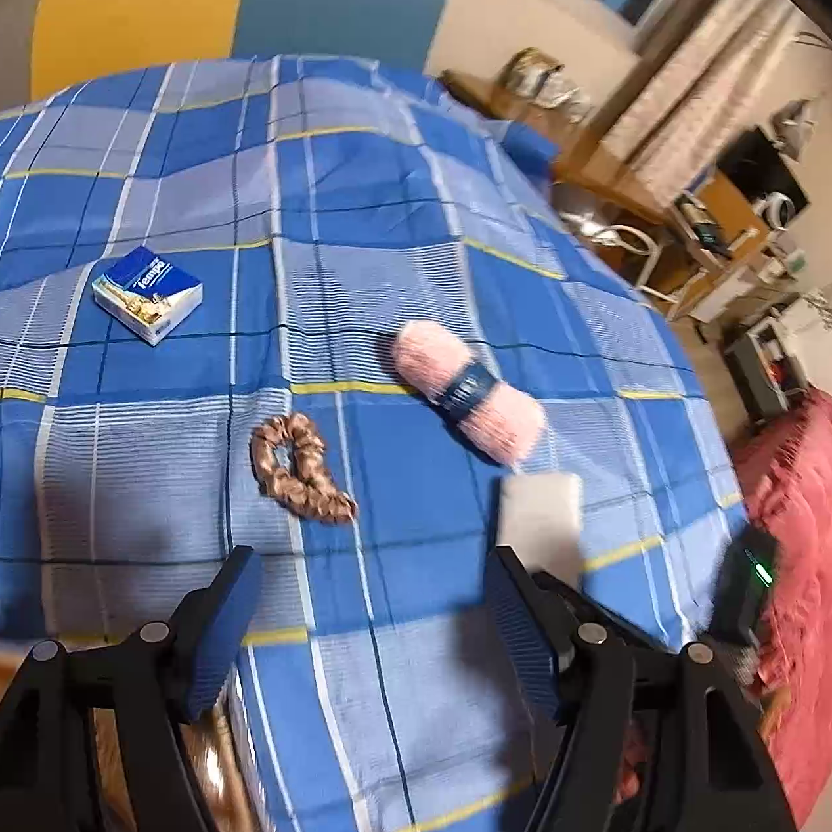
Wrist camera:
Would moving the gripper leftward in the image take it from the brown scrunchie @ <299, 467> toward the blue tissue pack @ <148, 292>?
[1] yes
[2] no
1
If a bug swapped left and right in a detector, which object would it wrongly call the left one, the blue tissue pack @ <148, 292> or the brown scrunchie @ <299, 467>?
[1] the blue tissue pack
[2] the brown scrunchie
2
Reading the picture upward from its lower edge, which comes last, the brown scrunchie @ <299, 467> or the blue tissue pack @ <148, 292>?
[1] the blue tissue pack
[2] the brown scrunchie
1
